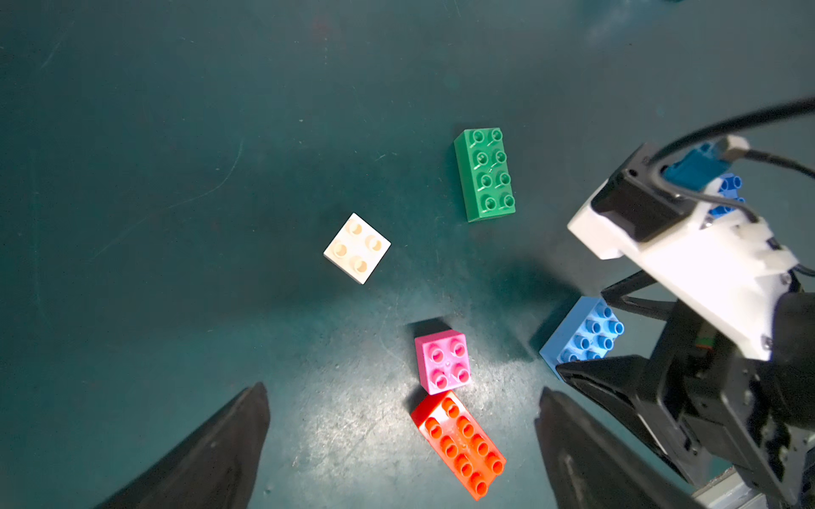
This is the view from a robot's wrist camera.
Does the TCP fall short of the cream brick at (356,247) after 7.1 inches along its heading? no
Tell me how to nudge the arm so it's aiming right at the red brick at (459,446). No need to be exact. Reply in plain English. You'd go 1 inch right and 4 inches down.
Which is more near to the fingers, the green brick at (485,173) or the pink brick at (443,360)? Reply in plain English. That's the pink brick.
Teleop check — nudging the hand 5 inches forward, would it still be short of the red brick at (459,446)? no
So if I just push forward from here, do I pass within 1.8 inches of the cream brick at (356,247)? yes
